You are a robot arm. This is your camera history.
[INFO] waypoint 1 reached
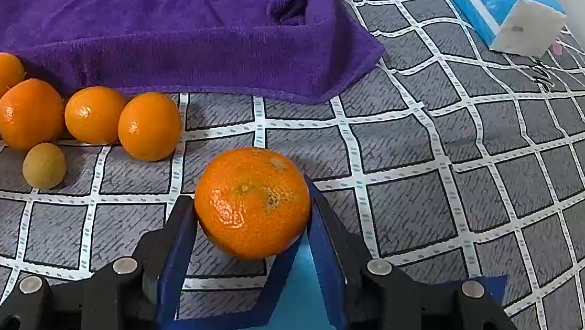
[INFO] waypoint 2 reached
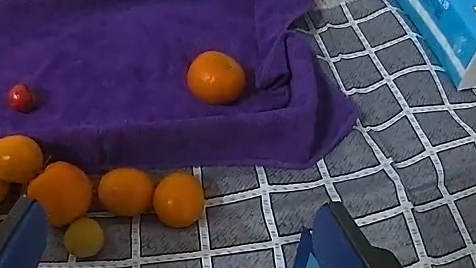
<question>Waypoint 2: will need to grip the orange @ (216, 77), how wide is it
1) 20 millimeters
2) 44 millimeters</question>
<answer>2</answer>
